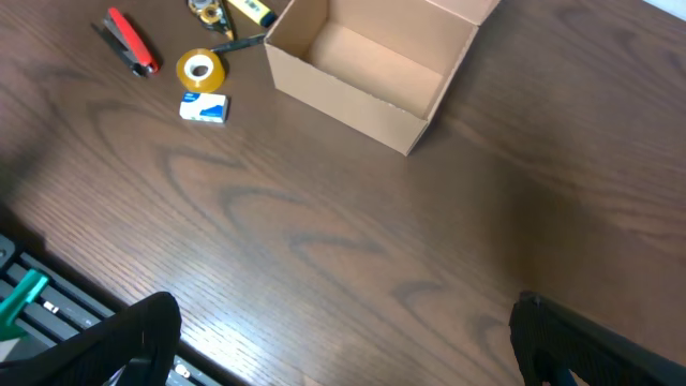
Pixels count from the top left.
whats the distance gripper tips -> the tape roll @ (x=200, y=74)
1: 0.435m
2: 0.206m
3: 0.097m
1
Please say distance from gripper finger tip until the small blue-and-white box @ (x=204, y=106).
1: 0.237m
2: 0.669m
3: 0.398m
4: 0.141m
3
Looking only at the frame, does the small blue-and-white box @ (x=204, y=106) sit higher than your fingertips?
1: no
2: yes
2
